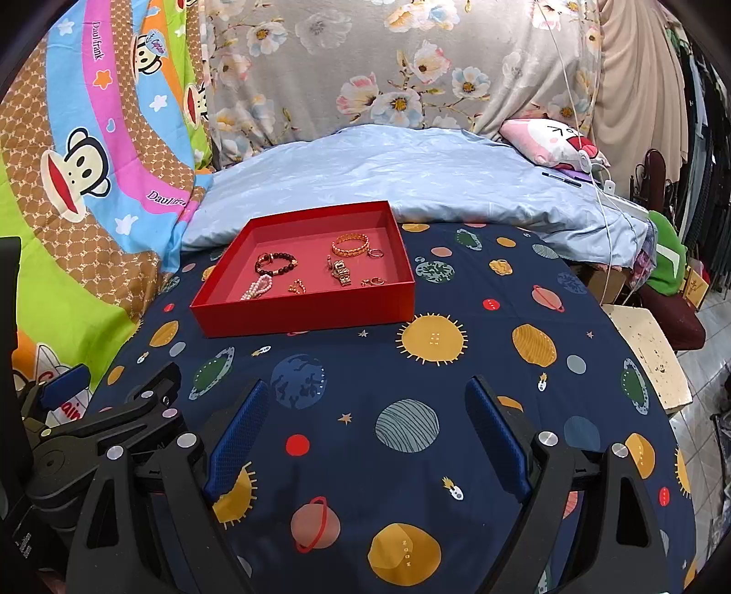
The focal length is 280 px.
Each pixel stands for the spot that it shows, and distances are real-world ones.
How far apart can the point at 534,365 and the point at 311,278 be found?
287 millimetres

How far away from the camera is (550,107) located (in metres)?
0.803

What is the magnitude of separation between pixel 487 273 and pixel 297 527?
0.352 meters

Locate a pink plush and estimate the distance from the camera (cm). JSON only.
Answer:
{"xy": [555, 142], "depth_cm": 72.3}

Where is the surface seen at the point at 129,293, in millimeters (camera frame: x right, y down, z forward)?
(-387, -24, 342)

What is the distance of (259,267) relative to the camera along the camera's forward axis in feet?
1.321

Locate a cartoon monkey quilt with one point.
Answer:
[92,160]

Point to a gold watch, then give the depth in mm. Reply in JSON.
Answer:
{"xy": [341, 273], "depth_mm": 354}

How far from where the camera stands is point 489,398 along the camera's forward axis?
0.309 feet

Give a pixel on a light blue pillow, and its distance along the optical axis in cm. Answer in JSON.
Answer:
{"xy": [389, 174], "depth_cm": 62.2}

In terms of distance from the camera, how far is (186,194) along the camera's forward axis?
0.554m

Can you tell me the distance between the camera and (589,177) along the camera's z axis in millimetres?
751

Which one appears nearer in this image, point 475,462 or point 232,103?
point 475,462

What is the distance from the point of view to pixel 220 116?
0.890m

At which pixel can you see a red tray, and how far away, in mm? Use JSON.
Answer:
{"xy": [306, 309], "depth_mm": 273}

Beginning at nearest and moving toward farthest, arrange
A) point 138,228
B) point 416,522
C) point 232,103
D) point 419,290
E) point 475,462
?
point 416,522 → point 475,462 → point 419,290 → point 138,228 → point 232,103

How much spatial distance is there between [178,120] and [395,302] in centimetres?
88.4

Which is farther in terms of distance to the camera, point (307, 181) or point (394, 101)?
point (394, 101)

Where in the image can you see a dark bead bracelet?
(275, 264)

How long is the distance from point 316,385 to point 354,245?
0.823ft

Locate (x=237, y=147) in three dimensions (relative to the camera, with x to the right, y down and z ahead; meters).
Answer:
(-0.576, -0.713, 1.021)

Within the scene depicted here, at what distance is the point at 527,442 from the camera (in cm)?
6.9

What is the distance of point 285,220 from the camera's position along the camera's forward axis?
45.2 cm
